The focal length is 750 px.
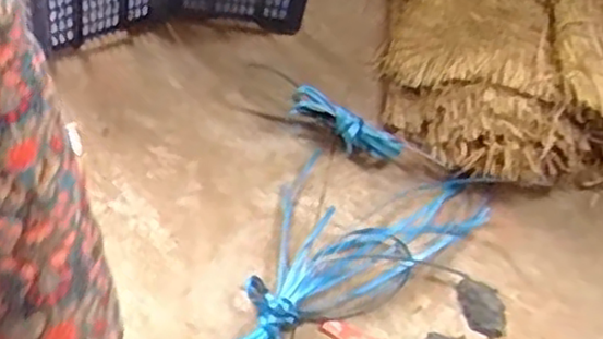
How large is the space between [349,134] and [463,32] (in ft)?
1.384

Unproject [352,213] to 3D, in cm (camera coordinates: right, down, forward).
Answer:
(9.8, 8.7, 165.2)

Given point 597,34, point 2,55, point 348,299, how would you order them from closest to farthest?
point 2,55, point 348,299, point 597,34

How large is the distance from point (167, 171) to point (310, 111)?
1.151 feet

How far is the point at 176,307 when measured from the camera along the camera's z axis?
144.4 cm

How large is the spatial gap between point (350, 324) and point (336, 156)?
37.7 centimetres

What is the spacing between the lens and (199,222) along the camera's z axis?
1568mm

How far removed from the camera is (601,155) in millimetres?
1836

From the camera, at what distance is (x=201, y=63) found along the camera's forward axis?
5.872 ft

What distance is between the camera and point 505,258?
169.5 centimetres

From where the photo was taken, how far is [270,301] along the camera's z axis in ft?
4.748

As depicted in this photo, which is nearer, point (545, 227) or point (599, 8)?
point (545, 227)

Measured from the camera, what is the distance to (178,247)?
4.995 ft

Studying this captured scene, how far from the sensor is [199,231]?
5.113 ft

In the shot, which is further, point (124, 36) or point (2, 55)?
point (124, 36)

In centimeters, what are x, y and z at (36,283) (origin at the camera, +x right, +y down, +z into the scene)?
(-14.8, 6.6, 41.1)

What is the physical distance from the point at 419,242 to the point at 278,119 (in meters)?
0.392

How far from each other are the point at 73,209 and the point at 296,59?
145.8 centimetres

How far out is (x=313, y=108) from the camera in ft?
5.629

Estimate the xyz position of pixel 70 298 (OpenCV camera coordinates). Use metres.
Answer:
(-0.133, 0.075, 0.427)

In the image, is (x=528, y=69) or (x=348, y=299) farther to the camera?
(x=528, y=69)

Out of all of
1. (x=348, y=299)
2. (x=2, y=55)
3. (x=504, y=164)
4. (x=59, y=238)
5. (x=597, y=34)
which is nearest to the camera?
(x=2, y=55)

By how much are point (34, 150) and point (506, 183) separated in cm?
147.6
